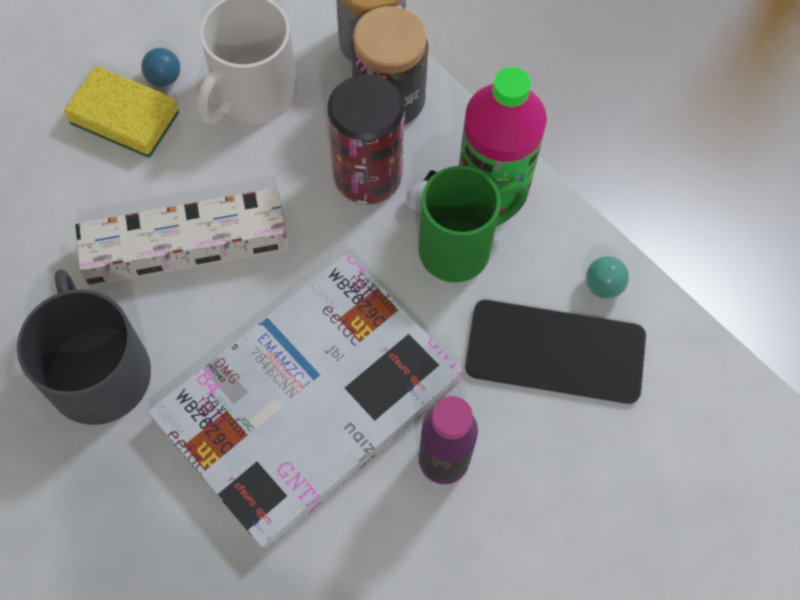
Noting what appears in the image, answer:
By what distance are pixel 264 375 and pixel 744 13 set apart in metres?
1.665

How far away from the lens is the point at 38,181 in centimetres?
102.5

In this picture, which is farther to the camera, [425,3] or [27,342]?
[425,3]

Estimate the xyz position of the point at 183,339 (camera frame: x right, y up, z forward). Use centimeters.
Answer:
(-19.3, -3.5, 96.4)

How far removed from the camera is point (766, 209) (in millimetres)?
2040

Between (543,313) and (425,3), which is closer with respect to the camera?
(543,313)

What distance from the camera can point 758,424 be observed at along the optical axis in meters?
0.940

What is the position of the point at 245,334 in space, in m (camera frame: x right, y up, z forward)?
(-0.134, -0.030, 0.939)

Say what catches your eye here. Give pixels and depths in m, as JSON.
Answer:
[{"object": "ball", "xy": [160, 67], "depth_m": 1.037}]

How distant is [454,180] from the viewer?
0.944 metres

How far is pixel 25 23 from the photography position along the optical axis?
1096mm

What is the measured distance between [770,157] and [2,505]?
164.0cm

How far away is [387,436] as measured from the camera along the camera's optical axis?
0.905 meters

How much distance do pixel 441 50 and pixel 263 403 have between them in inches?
55.22

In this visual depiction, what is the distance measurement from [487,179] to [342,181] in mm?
147

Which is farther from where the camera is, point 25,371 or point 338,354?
point 338,354

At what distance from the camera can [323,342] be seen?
3.075ft

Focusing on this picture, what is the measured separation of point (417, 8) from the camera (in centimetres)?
221.2
